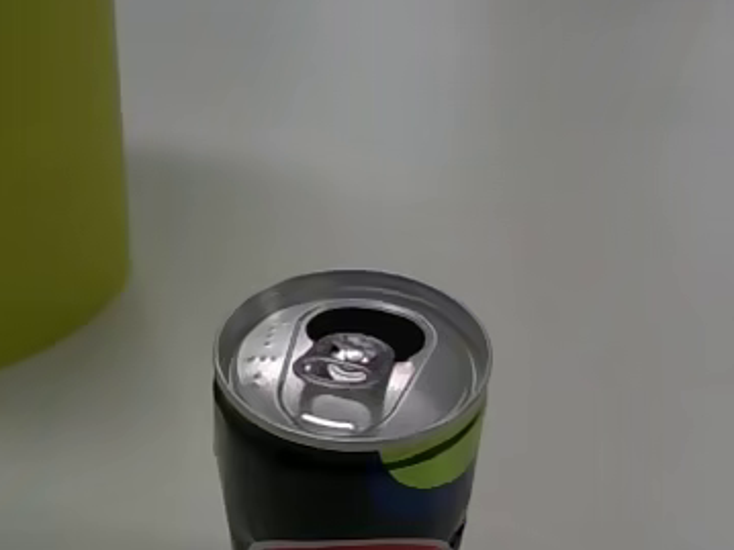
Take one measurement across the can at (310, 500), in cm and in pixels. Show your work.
True span ≈ 4.6 cm
Endpoints: (225, 500), (467, 500)
Apparent span = 467 - 225 = 242 px
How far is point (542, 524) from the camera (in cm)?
25.2
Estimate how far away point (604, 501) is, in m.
0.261
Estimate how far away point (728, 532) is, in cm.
25.3
